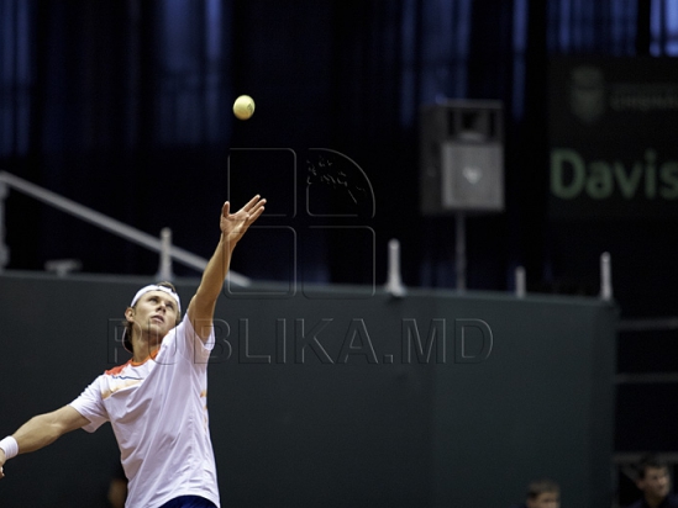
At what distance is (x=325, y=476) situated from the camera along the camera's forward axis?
15038mm

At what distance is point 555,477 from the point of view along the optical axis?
635 inches

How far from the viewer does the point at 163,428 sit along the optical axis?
868 centimetres

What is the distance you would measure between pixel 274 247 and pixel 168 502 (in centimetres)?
1610

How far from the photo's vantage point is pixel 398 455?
15336 mm

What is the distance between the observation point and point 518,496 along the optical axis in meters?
15.9

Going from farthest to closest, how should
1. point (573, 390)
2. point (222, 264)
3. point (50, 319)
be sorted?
point (573, 390), point (50, 319), point (222, 264)

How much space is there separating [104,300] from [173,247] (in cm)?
1093

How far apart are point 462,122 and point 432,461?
351cm

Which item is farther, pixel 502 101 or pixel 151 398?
pixel 502 101

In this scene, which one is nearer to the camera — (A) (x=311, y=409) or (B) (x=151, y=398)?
(B) (x=151, y=398)

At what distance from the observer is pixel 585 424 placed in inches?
645

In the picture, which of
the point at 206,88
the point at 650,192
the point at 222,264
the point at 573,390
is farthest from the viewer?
the point at 206,88

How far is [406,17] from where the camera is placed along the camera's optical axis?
24378 mm

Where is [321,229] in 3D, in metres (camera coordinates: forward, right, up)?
(24.33, -0.18, 0.25)

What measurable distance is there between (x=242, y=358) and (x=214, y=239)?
1010 centimetres

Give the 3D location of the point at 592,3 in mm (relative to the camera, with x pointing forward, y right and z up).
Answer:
(23644, 2560, 2542)

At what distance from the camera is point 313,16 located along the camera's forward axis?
24892 mm

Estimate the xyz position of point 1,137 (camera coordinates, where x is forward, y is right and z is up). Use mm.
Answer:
(26408, -3825, 1324)

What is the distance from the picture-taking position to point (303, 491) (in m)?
14.9

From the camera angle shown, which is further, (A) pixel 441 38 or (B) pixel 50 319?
(A) pixel 441 38

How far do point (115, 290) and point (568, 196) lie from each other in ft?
24.9

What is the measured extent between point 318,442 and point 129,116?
10.9 meters
